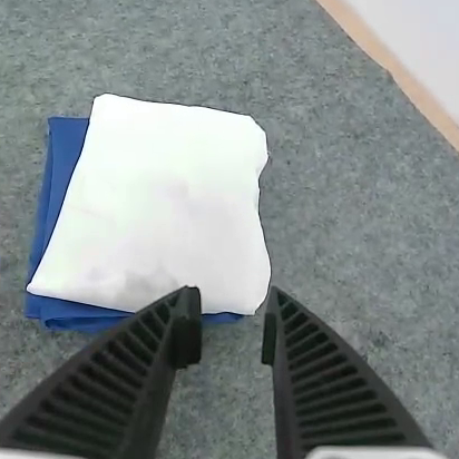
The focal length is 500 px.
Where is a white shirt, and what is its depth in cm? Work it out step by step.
Pixel: (158, 198)
Endpoints: (65, 195), (260, 222)
Span in pixels = sqrt((260 - 65)^2 + (222 - 195)^2) = 197 px
Physical span: about 11.9 cm
Depth = focal length * physical span / span in pixels = 500 * 11.9 / 197 = 30.2 cm
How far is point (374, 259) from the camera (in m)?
0.36
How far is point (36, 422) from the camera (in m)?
0.09
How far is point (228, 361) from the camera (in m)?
0.32
